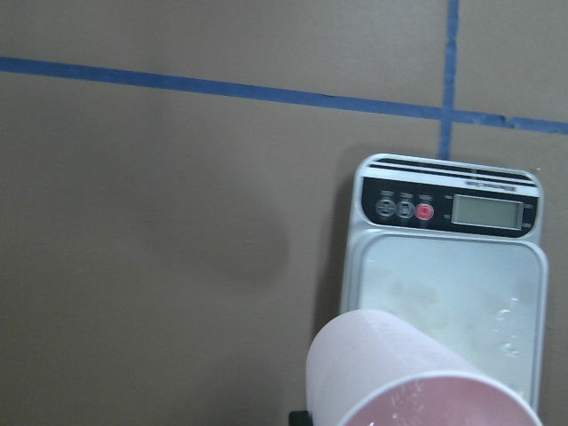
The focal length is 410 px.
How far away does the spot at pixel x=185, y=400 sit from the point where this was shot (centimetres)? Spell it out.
Thirty centimetres.
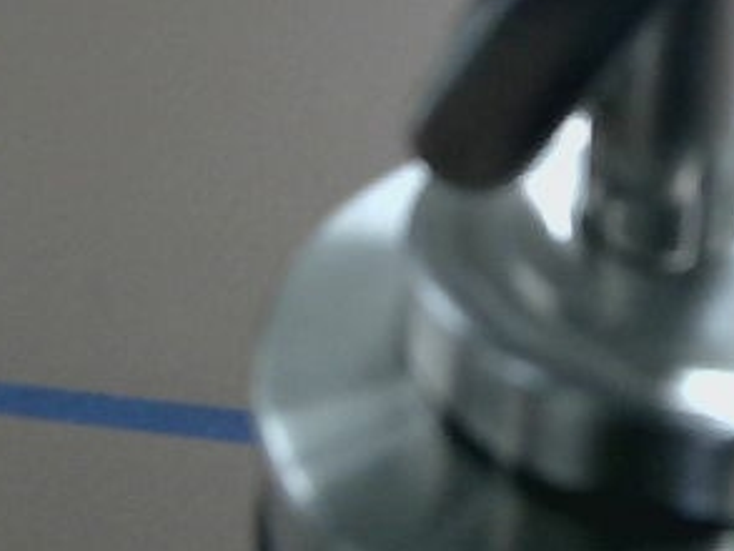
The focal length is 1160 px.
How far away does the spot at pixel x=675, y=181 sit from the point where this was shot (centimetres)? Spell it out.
Eleven centimetres.
